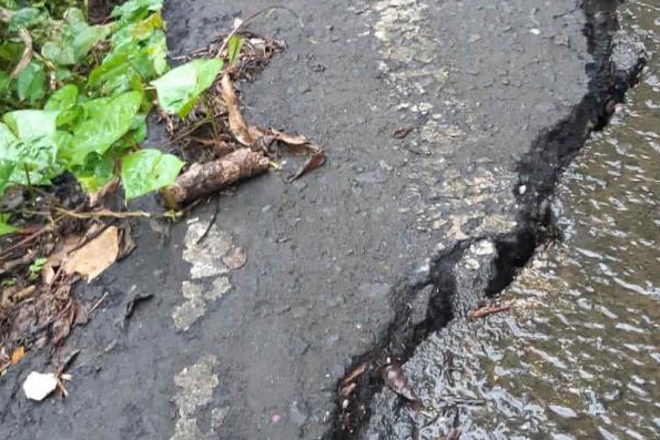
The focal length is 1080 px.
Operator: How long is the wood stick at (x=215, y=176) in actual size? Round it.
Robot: Approximately 0.2m.
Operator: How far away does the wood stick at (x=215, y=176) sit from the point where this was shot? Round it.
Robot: Approximately 1.9m.
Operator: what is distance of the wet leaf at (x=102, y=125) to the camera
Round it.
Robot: Approximately 1.9m.
